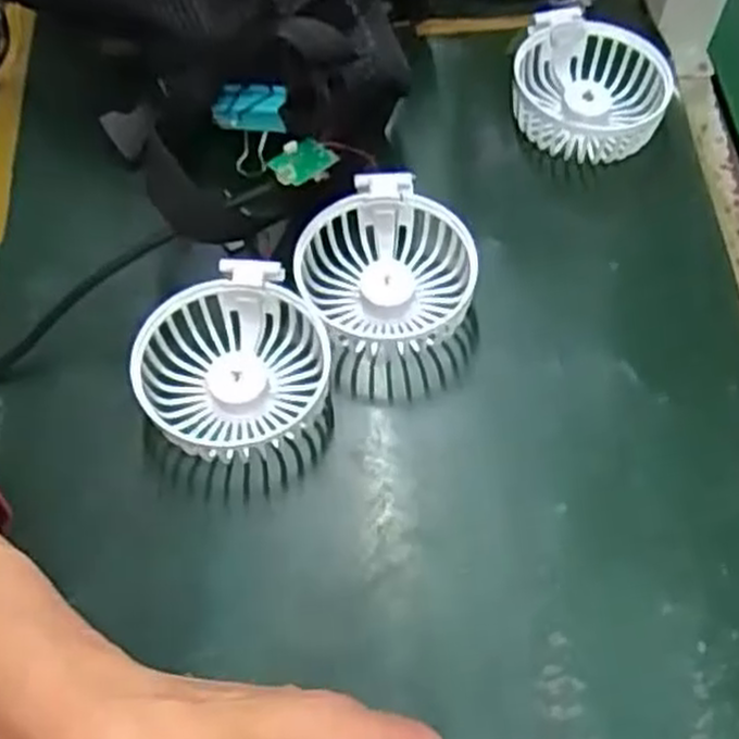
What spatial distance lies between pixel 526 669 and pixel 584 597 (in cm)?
4.2

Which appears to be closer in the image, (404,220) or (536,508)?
(536,508)

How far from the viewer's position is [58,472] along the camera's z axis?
40.7cm

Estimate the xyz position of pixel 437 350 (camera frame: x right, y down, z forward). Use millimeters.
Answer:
(35, -9, 427)

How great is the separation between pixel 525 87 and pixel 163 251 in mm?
221

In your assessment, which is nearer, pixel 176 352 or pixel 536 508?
pixel 536 508

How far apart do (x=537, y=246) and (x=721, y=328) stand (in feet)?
0.365

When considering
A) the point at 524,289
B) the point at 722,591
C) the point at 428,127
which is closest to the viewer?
the point at 722,591

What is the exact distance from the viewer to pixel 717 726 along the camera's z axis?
1.076ft

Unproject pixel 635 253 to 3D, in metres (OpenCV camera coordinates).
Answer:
(0.152, -0.065, 0.474)

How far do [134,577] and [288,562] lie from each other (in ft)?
0.226

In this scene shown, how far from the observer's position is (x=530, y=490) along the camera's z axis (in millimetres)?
384

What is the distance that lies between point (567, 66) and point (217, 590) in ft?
1.213

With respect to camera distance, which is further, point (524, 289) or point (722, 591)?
point (524, 289)

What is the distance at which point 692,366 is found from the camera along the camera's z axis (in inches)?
17.45

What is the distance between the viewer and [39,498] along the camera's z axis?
39.9 cm

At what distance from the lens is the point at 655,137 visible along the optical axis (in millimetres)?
485

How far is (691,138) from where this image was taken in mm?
483

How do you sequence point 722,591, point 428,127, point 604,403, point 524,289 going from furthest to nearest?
point 428,127
point 524,289
point 604,403
point 722,591

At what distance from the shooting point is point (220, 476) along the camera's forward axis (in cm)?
39.7

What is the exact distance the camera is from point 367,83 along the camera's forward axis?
43.0 cm

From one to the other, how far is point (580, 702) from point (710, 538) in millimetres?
98

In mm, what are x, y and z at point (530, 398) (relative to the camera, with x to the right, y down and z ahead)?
(82, 15, 417)
